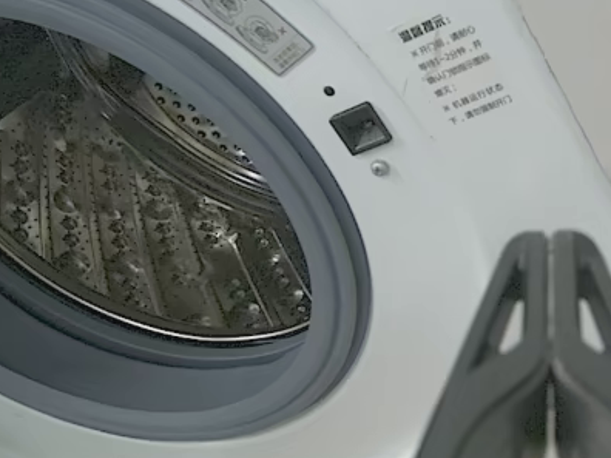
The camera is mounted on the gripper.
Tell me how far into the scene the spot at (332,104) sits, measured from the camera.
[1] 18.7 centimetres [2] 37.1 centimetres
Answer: 2
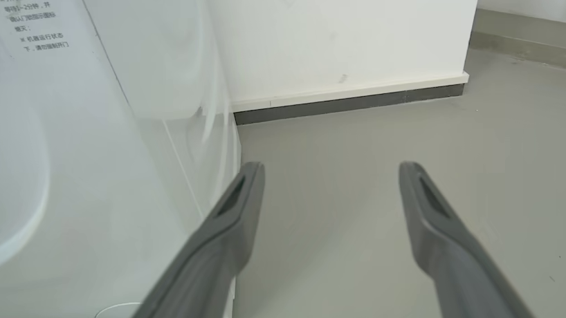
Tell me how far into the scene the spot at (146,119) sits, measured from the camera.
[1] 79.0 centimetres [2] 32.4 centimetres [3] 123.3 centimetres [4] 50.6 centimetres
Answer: 2
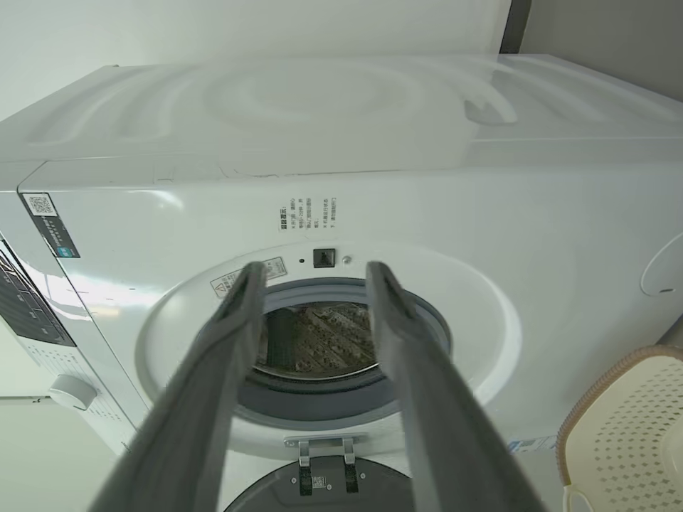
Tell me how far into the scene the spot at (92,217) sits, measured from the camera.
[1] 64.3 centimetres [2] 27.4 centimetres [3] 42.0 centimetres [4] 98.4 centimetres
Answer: 2
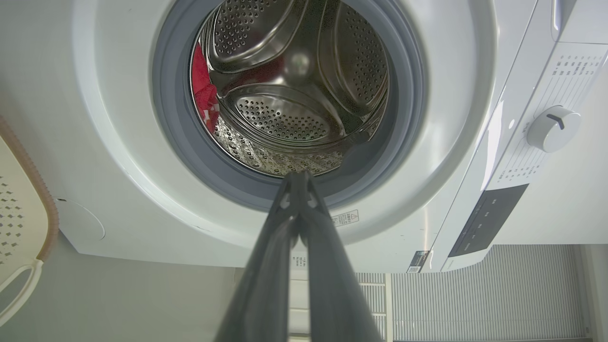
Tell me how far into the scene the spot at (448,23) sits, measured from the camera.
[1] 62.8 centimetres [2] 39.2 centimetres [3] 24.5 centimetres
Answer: 3
